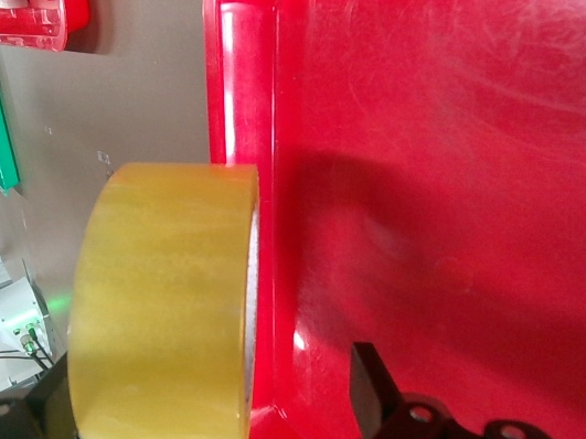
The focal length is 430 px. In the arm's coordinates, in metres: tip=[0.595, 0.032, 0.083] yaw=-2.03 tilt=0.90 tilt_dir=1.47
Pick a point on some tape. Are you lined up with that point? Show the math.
Tape: at (160, 354)
Spot straight below the gripper: (363, 270)
Error right in the picture ≈ 0.020 m, ignoring height (the point only appears left of the landing spot because of the viewpoint)
Error up in the picture ≈ 0.034 m, ignoring height (the point only appears below the landing spot because of the viewpoint)
Picture right, in the arm's axes = (cos(yaw), sin(yaw)) = (cos(-2.03), sin(-2.03)) = (-0.443, -0.896)
Picture up, in the arm's axes = (-sin(yaw), cos(yaw)) = (0.896, -0.443)
Move = error right × picture right + error up × picture up = 0.020 × (-0.443, -0.896) + 0.034 × (0.896, -0.443) = (0.022, -0.033) m
New position = tip + move = (0.595, 0.032) + (0.022, -0.033) = (0.617, -0.001) m
Distance to move = √(0.022² + (-0.033)²) = 0.040 m
Lined up (within 0.02 m)? 0.040 ≥ 0.02, so no
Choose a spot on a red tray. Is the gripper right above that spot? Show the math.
Red tray: at (407, 78)
Spot straight below the gripper: (363, 270)
Error right in the picture ≈ 0.012 m
Error up in the picture ≈ 0.095 m
Picture right, in the arm's axes = (cos(yaw), sin(yaw)) = (cos(-2.03), sin(-2.03)) = (-0.443, -0.896)
Picture up, in the arm's axes = (-sin(yaw), cos(yaw)) = (0.896, -0.443)
Move = error right × picture right + error up × picture up = 0.012 × (-0.443, -0.896) + 0.095 × (0.896, -0.443) = (0.080, -0.053) m
New position = tip + move = (0.595, 0.032) + (0.080, -0.053) = (0.675, -0.021) m
Distance to move = √(0.080² + (-0.053)²) = 0.096 m
Lined up (within 0.02 m)? 0.096 ≥ 0.02, so no
